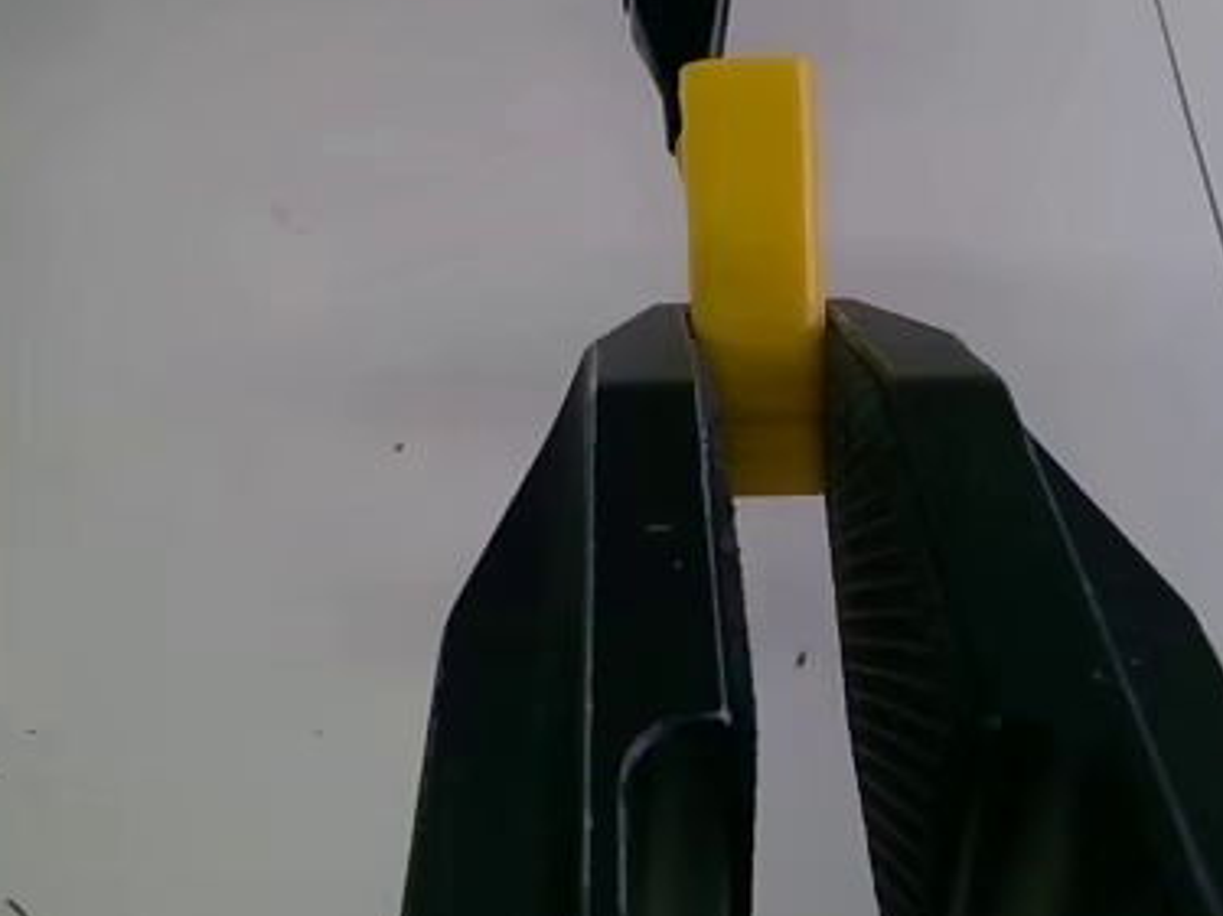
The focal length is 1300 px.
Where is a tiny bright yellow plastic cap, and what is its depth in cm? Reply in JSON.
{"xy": [741, 229], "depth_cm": 9.6}
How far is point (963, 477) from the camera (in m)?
0.071
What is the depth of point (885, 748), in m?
0.073
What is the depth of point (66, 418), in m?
0.203
